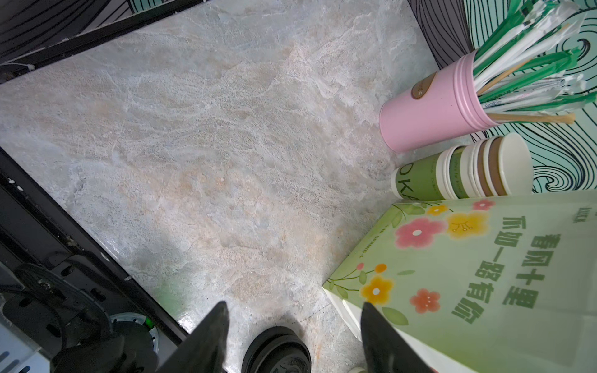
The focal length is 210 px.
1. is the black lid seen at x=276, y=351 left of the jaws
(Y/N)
Y.
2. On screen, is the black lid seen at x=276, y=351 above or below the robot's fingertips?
In the image, the black lid seen at x=276, y=351 is below the robot's fingertips.
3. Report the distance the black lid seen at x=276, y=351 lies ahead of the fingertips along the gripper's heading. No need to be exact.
Roughly 9 centimetres ahead of the tips.
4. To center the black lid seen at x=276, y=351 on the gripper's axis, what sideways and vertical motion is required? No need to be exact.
Move the gripper 2 centimetres left and 20 centimetres down.
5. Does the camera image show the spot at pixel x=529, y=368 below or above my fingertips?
The spot at pixel x=529, y=368 appears below the fingertips in the camera image.
